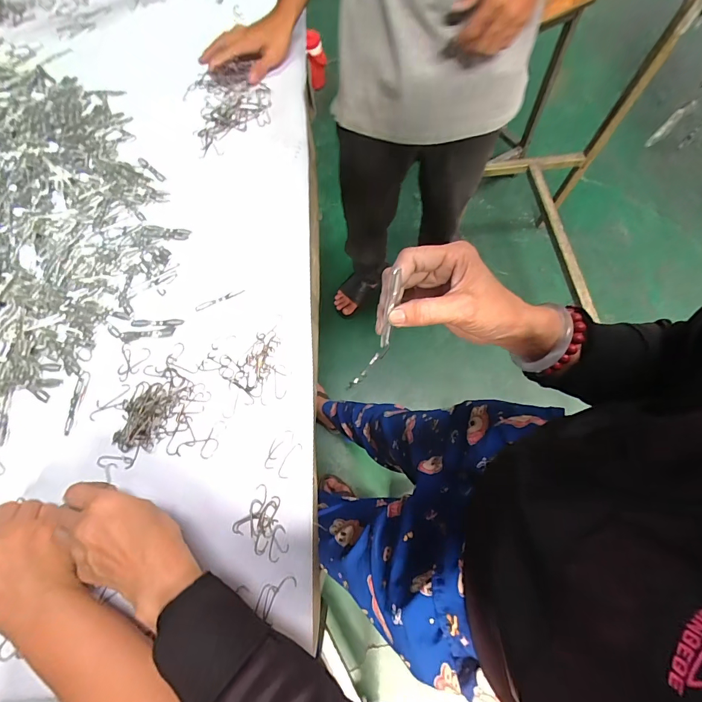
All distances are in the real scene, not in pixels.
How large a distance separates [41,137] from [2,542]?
57.1 cm

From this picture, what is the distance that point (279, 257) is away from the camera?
515 mm

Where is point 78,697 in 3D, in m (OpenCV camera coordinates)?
(-0.201, 0.255, 0.272)

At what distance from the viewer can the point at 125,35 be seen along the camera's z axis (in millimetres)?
704

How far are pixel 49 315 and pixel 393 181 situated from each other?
0.690 meters

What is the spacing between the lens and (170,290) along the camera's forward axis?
498mm

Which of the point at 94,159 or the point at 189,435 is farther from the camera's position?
the point at 94,159

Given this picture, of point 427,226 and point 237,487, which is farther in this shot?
point 427,226

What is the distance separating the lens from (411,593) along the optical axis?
1.369ft

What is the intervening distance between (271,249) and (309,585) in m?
0.413

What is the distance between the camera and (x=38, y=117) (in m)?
0.595

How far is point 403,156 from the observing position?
2.453 feet

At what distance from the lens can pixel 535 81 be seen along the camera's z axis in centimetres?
129.3

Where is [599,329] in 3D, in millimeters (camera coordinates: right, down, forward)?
(235, -20, 349)

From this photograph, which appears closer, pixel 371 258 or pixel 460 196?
pixel 460 196

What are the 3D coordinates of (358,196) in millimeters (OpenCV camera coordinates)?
(18, -370, 881)

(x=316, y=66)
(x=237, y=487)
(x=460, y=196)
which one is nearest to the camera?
(x=237, y=487)

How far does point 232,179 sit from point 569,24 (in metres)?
1.338

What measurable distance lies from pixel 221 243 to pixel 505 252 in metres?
1.162

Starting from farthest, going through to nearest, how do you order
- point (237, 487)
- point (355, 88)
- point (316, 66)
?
point (316, 66) > point (355, 88) > point (237, 487)

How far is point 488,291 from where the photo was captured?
0.271 metres

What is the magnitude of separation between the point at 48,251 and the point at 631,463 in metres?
0.683

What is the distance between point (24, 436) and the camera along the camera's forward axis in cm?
43.0
